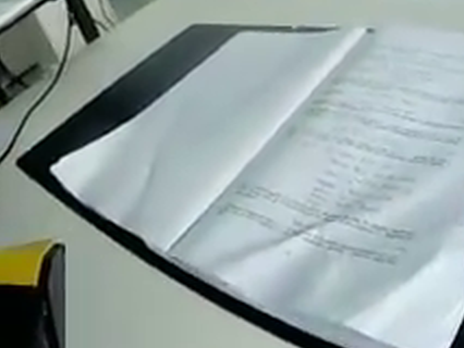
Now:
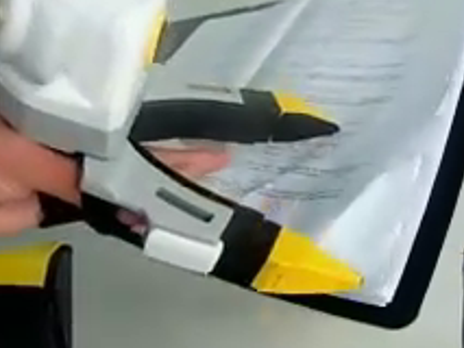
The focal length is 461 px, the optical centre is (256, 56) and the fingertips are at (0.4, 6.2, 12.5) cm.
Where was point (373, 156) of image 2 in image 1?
[429, 221]
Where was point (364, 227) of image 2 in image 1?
[420, 303]
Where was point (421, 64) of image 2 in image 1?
out of view
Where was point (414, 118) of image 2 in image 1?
out of view
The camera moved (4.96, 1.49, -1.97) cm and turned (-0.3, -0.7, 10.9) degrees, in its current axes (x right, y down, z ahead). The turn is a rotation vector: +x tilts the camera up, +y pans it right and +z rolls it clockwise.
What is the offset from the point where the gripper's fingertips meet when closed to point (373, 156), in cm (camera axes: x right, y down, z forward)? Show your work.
Match in image 1: (429, 221)
Lens distortion: too large to triangulate
Estimated depth ≈ 25.5 cm
Right of the camera ≈ 6.7 cm
Down from the camera ≈ 5.8 cm
From the fingertips = (right, down, depth) - fingertips = (6.7, 5.8, 25.5) - (0.4, 6.2, 12.5) = (6.3, -0.4, 13.0) cm
Would closing now pinch that exact spot? no
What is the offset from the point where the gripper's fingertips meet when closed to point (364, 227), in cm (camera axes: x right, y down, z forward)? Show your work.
Match in image 1: (420, 303)
Lens distortion: too large to triangulate
Estimated depth ≈ 21.4 cm
Right of the camera ≈ 5.4 cm
Down from the camera ≈ 8.5 cm
From the fingertips = (right, down, depth) - fingertips = (5.4, 8.5, 21.4) - (0.4, 6.2, 12.5) = (5.0, 2.3, 8.9) cm
Would closing now pinch that exact spot? no
